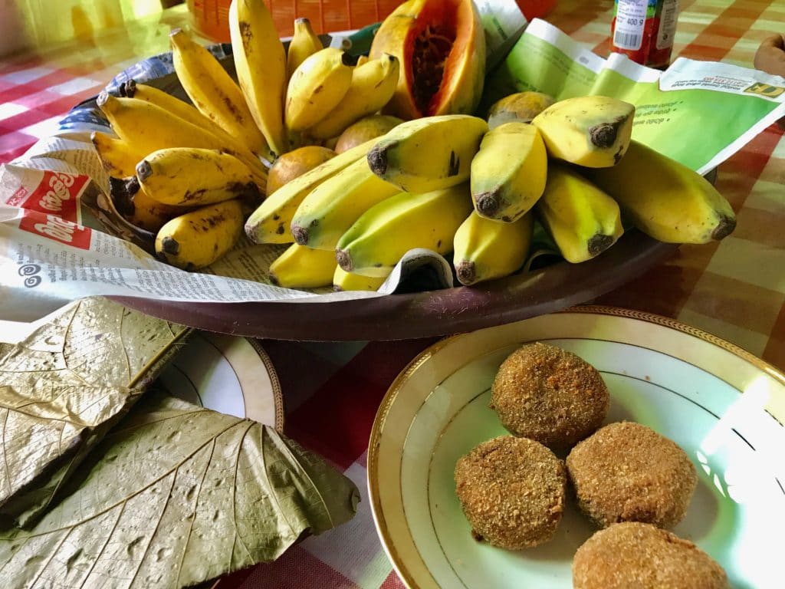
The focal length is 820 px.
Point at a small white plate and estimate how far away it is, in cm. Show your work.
Location: (226, 377)
Opposite edges: (174, 357), (283, 400)
Span in the image = √((283 − 174)² + (400 − 357)²) = 117 px
Actual span ≈ 6.4 cm
Depth = focal length × actual span ÷ span in the image = 820 × 6.4 ÷ 117 = 44.9 cm
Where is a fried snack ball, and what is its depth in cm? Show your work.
Location: (631, 477)
Opposite edges: (566, 461), (694, 491)
Span in the image = √((694 − 566)² + (491 − 461)²) = 131 px
Actual span ≈ 6.1 cm
Depth = focal length × actual span ÷ span in the image = 820 × 6.1 ÷ 131 = 38.2 cm
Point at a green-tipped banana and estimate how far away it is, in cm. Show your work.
Location: (666, 198)
Opposite edges: (586, 171), (732, 231)
Span in the image = √((732 − 586)² + (231 − 171)²) = 158 px
Actual span ≈ 8.3 cm
Depth = focal length × actual span ÷ span in the image = 820 × 8.3 ÷ 158 = 43.1 cm
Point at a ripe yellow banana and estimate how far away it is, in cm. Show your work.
Location: (165, 131)
Opposite edges: (96, 101), (266, 172)
Span in the image = √((266 − 96)² + (172 − 101)²) = 184 px
Actual span ≈ 12.1 cm
Depth = focal length × actual span ÷ span in the image = 820 × 12.1 ÷ 184 = 53.9 cm
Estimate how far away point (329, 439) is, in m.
0.439
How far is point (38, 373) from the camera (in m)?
0.444
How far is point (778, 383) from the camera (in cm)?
39.7
